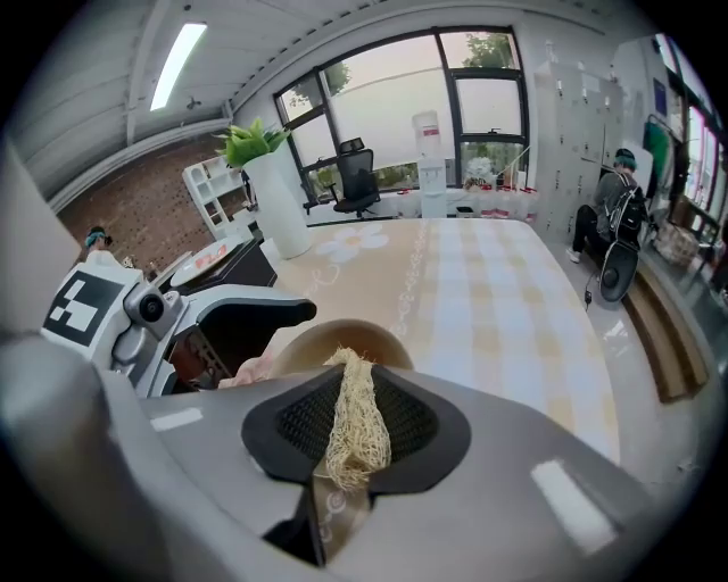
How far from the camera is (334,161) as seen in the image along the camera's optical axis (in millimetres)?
2407

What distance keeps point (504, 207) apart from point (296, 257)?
7.383 ft

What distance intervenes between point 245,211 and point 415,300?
284.6 cm

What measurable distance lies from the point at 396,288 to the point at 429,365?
0.398 feet

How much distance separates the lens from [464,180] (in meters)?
1.829

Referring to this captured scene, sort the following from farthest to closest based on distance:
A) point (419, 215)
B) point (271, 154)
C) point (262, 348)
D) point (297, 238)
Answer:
point (419, 215)
point (297, 238)
point (271, 154)
point (262, 348)

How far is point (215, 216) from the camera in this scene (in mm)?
2352

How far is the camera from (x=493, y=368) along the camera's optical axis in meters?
0.130

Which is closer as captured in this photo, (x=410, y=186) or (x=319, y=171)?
(x=410, y=186)

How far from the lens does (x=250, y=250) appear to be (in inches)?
11.05

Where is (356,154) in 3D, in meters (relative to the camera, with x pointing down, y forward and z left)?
(-1.653, 1.863, 0.073)

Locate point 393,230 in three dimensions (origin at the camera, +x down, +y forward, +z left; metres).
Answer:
(-0.131, 0.398, -0.073)

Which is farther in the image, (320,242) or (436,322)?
(320,242)

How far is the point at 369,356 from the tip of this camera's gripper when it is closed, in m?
0.053

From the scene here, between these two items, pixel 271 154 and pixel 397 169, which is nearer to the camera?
pixel 271 154

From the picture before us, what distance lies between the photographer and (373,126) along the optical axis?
6.098 feet

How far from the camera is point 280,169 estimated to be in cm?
260.2

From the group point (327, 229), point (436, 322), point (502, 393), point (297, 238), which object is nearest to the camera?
point (502, 393)

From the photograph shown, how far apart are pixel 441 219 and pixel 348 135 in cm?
266.4

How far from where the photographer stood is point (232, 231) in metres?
2.104

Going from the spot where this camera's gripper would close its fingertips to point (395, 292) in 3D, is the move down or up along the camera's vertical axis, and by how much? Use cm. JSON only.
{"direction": "up", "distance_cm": 4.2}

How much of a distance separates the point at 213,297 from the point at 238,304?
0.025 meters

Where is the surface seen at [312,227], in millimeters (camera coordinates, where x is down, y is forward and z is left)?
(-195, 559, 171)

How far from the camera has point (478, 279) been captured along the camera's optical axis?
0.220m

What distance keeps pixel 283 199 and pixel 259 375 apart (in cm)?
35.0

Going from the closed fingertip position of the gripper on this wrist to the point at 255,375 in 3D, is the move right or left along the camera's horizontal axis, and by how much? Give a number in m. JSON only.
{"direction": "left", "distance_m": 0.128}

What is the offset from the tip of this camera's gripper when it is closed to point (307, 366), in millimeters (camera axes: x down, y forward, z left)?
(26, 46, 46)
